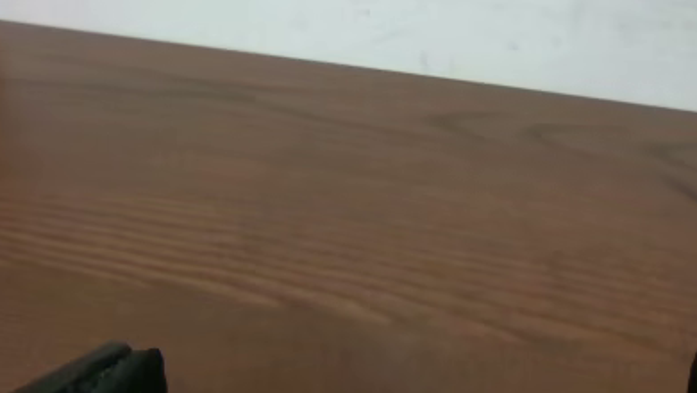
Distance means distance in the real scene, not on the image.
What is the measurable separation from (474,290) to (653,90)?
36.1cm

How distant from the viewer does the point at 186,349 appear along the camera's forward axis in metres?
0.31

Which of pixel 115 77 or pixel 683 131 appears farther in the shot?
pixel 115 77

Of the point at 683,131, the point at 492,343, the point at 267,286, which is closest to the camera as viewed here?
the point at 492,343

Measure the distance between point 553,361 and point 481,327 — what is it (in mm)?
42

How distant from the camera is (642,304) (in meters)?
0.33

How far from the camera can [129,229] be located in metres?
0.39

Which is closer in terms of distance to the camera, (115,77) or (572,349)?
(572,349)

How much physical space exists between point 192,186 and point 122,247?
73 mm

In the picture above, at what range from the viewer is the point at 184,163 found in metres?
0.46

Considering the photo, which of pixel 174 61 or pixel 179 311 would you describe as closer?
pixel 179 311

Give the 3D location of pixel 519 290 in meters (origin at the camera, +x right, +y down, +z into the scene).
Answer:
(0.105, 0.057, 0.346)

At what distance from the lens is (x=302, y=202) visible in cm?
41.7

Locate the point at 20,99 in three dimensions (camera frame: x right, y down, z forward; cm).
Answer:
(-27.6, -8.4, 53.3)

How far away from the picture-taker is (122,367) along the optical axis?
0.09 metres

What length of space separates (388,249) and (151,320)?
142 mm

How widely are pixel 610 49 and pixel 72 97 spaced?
0.50 metres

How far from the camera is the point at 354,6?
0.58 metres

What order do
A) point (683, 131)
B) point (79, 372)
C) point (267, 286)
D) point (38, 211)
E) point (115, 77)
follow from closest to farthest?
1. point (79, 372)
2. point (267, 286)
3. point (38, 211)
4. point (683, 131)
5. point (115, 77)

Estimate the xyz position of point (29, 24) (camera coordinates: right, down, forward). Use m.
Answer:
(-0.343, -0.189, 0.676)

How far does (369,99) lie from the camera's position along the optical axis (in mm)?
558

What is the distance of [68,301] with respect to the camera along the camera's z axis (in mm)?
339

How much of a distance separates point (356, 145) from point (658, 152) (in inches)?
10.68
